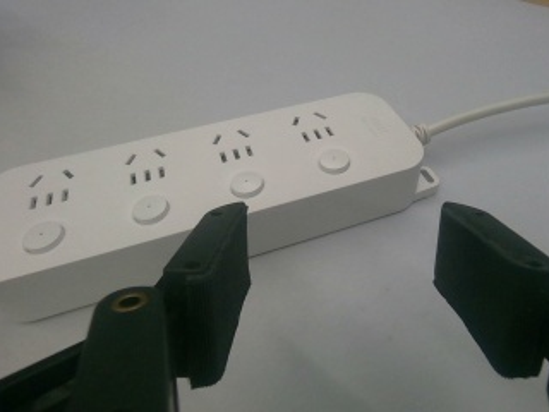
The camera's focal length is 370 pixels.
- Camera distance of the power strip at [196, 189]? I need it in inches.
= 6.7
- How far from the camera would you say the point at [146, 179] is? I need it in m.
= 0.180
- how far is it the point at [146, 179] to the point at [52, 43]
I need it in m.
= 0.252
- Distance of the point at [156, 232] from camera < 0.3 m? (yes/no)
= Yes.
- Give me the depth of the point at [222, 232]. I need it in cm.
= 8.6
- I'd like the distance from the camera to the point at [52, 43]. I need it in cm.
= 34.5
